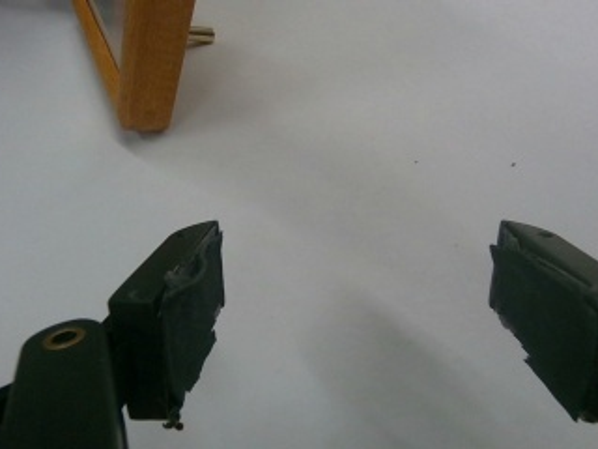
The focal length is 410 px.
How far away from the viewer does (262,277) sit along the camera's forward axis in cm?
14.7

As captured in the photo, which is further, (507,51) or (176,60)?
(507,51)

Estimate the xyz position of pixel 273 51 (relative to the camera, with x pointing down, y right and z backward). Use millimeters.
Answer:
(-96, -14, -225)

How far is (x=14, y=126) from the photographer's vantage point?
19.6 cm

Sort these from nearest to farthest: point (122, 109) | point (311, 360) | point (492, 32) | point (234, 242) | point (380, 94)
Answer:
point (311, 360) → point (234, 242) → point (122, 109) → point (380, 94) → point (492, 32)

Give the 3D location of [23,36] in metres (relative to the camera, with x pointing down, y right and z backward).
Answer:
(-0.106, -0.155, -0.237)

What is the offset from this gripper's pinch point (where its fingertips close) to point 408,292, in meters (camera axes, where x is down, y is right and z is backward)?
(0.018, 0.023, -0.030)

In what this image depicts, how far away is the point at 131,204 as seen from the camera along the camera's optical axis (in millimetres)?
168

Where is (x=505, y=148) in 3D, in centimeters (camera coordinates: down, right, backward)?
(-3.5, 9.4, -18.0)

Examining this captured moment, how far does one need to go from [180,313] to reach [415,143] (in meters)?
0.142

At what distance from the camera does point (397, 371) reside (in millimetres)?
127

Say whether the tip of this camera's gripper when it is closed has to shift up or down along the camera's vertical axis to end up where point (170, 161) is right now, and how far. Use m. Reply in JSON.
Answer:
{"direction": "up", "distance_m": 0.034}

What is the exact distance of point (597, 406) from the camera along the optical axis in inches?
2.60

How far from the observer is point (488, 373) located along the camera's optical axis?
125 millimetres

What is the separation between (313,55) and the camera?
0.222 metres

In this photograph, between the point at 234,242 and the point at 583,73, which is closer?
the point at 234,242

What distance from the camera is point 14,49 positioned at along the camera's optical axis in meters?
0.230

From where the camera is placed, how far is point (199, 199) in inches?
6.62

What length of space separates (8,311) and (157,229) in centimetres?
5.5

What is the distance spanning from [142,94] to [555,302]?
165 millimetres

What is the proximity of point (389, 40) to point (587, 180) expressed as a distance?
5.07 inches

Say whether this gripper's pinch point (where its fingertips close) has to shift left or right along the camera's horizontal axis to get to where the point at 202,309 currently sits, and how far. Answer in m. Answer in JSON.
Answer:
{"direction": "left", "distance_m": 0.035}

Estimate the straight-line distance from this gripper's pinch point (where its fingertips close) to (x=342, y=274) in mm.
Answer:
37

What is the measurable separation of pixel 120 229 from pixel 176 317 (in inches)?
3.99

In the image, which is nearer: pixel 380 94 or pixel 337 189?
pixel 337 189

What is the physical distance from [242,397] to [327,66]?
0.552 feet

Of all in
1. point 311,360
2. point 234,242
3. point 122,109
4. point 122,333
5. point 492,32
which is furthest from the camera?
point 492,32
